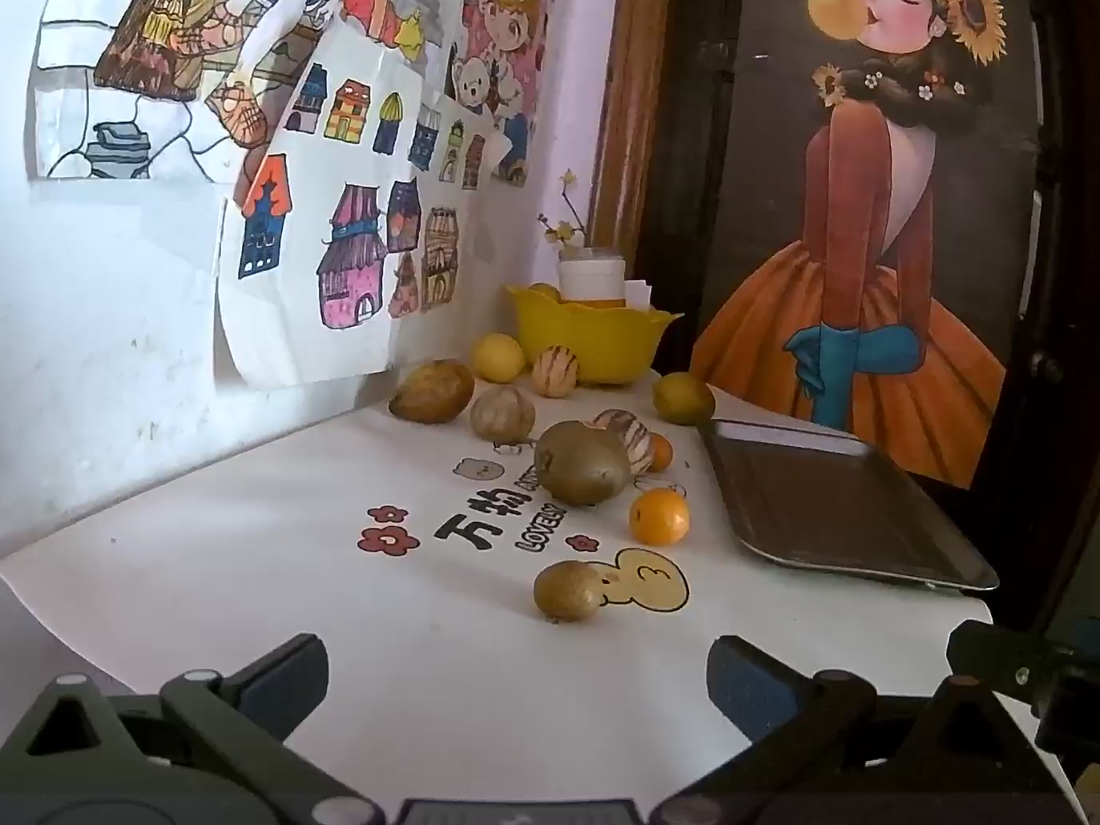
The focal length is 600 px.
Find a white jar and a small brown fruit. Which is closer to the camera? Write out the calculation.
White jar: at (590, 274), depth ≈ 65.9 cm
Small brown fruit: at (566, 592), depth ≈ 24.9 cm
Compare the depths: 24.9 < 65.9
Closer to the camera: small brown fruit
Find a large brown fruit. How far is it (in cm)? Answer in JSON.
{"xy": [582, 464], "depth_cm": 35.4}
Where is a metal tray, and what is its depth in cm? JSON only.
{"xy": [833, 510], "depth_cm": 43.2}
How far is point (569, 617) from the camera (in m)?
0.251
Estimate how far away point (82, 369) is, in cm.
23.5
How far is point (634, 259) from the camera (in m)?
0.785
